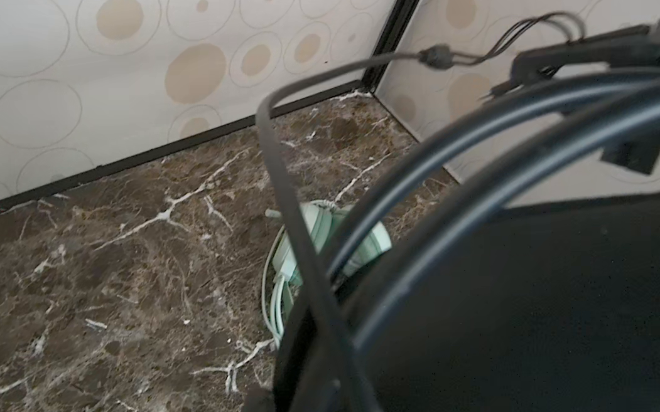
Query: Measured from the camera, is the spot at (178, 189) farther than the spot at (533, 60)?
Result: Yes
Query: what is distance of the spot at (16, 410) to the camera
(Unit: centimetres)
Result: 41.3 centimeters
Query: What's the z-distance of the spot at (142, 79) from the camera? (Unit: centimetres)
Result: 56.1 centimeters
